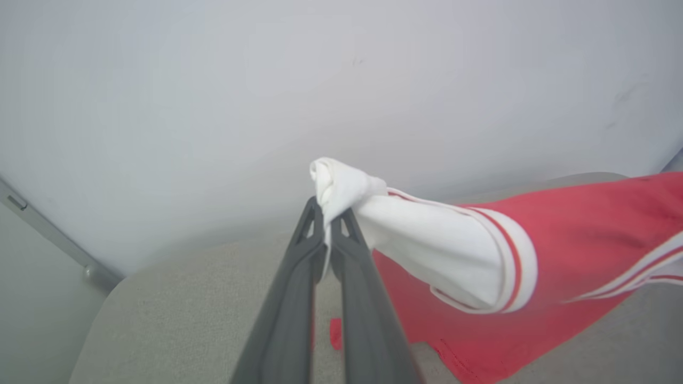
1. The point at 279,157 is how far from the camera?
A. 288.1 centimeters B. 165.4 centimeters C. 95.0 centimeters D. 54.6 centimeters
D.
2. i need the depth for the point at 101,214
A. 55.2 centimeters B. 25.8 centimeters C. 118.0 centimeters
A.
3. What distance is the point at 504,81 from the camera at?
A. 51.4 centimeters B. 97.2 centimeters
A.
4. Of the point at 490,98 and the point at 418,62, which has the smaller depth?
A. the point at 490,98 B. the point at 418,62
B.
5. Report the depth value at the point at 454,95.
A. 29.7 centimeters B. 155.8 centimeters C. 89.7 centimeters D. 51.6 centimeters
D.
6. the depth at the point at 82,268?
A. 55.5 centimeters B. 85.7 centimeters C. 204.5 centimeters D. 132.4 centimeters
A.
